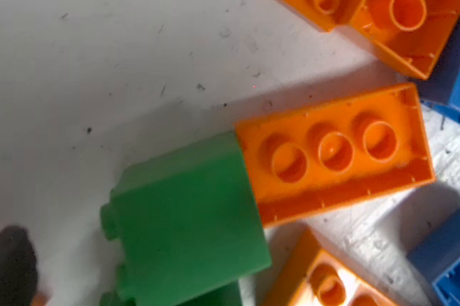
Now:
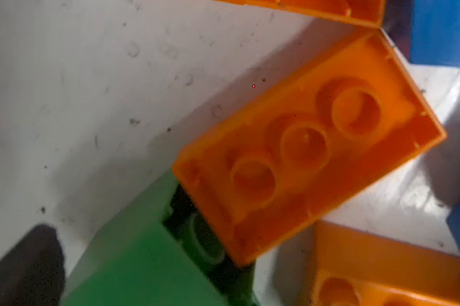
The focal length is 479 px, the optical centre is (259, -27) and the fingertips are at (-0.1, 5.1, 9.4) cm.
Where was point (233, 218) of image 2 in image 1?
[259, 191]
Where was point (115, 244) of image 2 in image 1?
[180, 164]
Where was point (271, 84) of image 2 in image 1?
[317, 99]
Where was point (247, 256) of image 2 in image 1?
[265, 222]
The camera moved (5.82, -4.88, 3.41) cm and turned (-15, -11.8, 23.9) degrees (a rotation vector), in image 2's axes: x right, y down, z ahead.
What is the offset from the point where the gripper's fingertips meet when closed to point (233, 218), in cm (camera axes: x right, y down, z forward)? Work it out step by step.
Match in image 1: (259, 191)
Lens distortion: small
With the camera's turn undone = (259, 191) rotated by (15, 11.8, -23.9) degrees = (414, 24)
Parallax in y = 24 - 218 = -194 px
Pixels from centre = 24 - (-27) = 51 px
Depth = (focal length * move down - pixels from centre * move ahead) / parallax = (479 * (-4.88) - 51 * 3.41) / (-194) = (-2337.52 - 173.91) / (-194) = -2511.43 / (-194) = 12.9 cm
Right of the camera ≈ -0.7 cm
Down from the camera ≈ 6.2 cm
Offset = (right, down, depth) - fingertips = (-0.7, 6.2, 12.9) - (-0.1, 5.1, 9.4) = (-0.6, 1.1, 3.5) cm
Is that point where the fingertips would close? no
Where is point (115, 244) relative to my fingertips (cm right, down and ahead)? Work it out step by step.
Match in image 1: (180, 164)
Lens distortion: small
With the camera's turn undone = (180, 164) rotated by (15, 11.8, -23.9) degrees = (333, 27)
Parallax in x = 333 - 115 = 218 px
Pixels from centre = 333 - 259 = 74 px
Depth = (focal length * move right - pixels from centre * move ahead) / parallax = (479 * 5.82 - 74 * 3.41) / 218 = (2787.78 - 252.34) / 218 = 2535.44 / 218 = 11.6 cm
Right of the camera ≈ -3.5 cm
Down from the camera ≈ 6.1 cm
Offset = (right, down, depth) - fingertips = (-3.5, 6.1, 11.6) - (-0.1, 5.1, 9.4) = (-3.4, 1.0, 2.2) cm
Is that point where the fingertips would close? no
